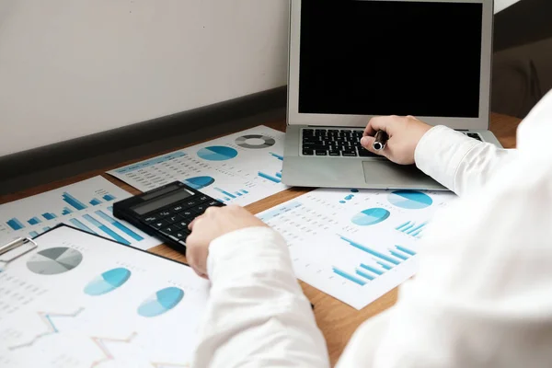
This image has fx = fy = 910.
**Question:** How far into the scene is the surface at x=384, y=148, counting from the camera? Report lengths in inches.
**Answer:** 54.2 inches

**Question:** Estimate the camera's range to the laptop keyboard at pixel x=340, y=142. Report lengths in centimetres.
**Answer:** 143.8 centimetres

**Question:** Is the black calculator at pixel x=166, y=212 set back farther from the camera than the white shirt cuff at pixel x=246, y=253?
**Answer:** yep

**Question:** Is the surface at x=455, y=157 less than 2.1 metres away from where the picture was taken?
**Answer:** yep

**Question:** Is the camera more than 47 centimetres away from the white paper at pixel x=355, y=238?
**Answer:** yep

